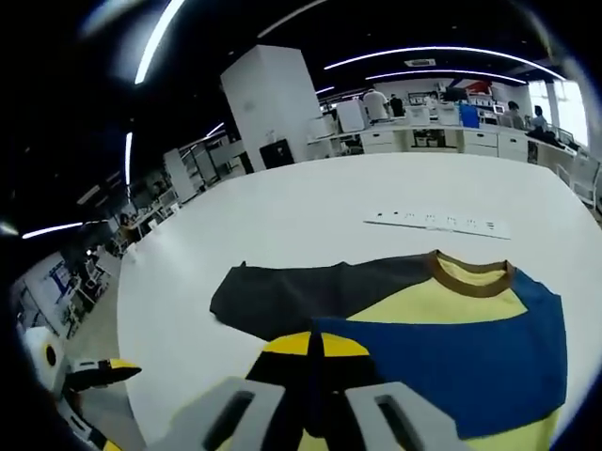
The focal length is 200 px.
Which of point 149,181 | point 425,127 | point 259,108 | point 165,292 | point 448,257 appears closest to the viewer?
point 448,257

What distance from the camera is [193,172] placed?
5.03 metres

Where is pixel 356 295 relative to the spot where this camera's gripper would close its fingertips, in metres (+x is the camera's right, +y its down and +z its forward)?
(0.047, 0.015, 0.113)

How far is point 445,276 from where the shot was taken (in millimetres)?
209

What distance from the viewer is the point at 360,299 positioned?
234 millimetres

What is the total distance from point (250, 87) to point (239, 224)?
116.02 inches

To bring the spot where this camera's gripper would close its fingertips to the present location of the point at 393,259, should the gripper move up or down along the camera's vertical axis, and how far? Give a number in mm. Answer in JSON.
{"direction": "up", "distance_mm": 27}

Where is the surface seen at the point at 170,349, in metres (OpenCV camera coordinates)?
(-0.243, 0.189, 0.239)

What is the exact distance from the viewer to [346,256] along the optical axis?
0.32 metres

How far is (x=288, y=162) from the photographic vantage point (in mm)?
2581

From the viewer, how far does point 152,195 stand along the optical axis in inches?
167.77

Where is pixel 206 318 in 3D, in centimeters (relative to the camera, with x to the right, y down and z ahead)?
(-17.7, 13.4, 28.3)

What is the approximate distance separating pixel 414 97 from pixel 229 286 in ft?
20.67

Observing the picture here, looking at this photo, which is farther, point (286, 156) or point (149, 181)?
point (149, 181)

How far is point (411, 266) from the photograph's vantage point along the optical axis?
0.25m

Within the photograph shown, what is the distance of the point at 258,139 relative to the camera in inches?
109.38

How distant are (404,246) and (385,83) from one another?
628.1 centimetres

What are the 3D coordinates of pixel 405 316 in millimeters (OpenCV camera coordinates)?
(106, 85, 192)

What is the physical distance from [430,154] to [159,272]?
1085 mm

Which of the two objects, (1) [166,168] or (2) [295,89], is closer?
(2) [295,89]

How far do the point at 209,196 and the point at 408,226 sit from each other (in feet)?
4.15

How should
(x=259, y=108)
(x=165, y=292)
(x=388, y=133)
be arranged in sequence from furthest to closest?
(x=259, y=108) > (x=388, y=133) > (x=165, y=292)

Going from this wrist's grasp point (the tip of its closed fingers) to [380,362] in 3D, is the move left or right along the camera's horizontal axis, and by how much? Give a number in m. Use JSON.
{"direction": "right", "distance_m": 0.039}

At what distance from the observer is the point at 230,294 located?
29.9cm

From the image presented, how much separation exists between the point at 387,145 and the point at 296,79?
6.454 ft

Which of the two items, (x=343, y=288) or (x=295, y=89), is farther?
(x=295, y=89)

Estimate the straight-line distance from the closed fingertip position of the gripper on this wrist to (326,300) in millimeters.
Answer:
122
